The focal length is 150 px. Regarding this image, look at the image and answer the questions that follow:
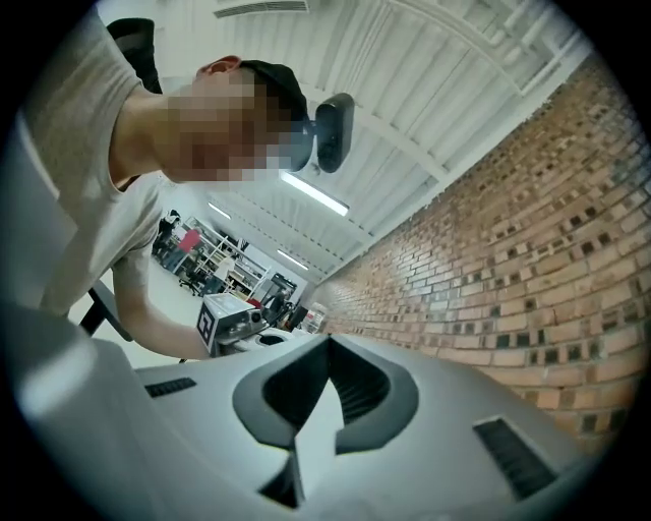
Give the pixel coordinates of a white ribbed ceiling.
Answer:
[428, 72]

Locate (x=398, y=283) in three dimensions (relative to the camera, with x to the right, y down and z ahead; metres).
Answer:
(0.584, 0.199, 1.172)

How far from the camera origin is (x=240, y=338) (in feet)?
0.590

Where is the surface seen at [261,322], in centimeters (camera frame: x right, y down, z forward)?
(-10.8, 10.7, 23.7)

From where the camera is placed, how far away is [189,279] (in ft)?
10.958

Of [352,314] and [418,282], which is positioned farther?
[352,314]

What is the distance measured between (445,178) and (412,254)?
3.002ft

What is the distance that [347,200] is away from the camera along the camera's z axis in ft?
8.276

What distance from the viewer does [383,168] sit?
177.5cm

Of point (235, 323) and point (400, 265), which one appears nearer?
point (235, 323)

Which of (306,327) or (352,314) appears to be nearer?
(352,314)

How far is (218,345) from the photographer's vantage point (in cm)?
16.3

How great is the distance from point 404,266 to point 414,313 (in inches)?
19.91

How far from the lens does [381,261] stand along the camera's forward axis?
5.641 feet

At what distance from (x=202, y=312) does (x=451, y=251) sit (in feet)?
3.666

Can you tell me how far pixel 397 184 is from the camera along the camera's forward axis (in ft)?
6.094

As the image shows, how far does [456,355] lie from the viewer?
439 mm

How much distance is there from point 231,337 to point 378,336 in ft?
3.487
